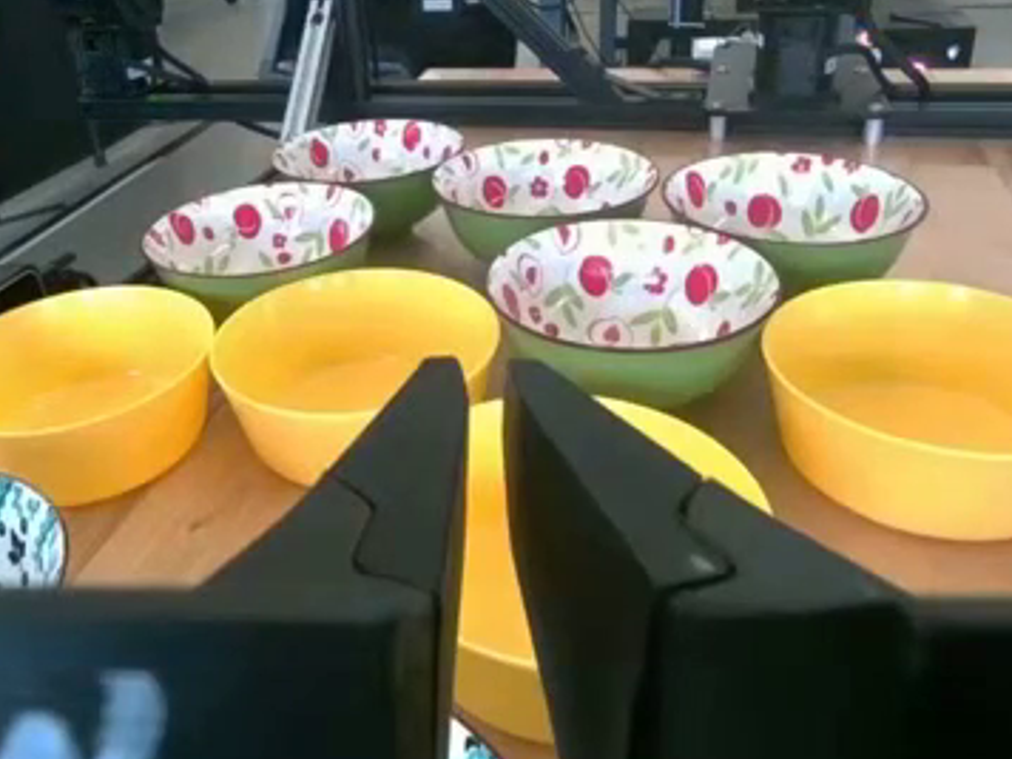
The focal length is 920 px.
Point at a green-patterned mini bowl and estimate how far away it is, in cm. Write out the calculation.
Position in the image: (632, 299)
Edge pixels: (501, 314), (768, 314)
Span in pixels = 768 - 501 = 267 px
Actual span ~ 11.3 cm
Distance = focal length * actual span / span in pixels = 920 * 11.3 / 267 = 38.9 cm
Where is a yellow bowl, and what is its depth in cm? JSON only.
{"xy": [959, 405], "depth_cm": 36.7}
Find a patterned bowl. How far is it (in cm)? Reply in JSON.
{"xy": [828, 211], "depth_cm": 48.6}
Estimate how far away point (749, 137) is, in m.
0.675
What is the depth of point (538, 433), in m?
0.088
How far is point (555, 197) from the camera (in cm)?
54.3
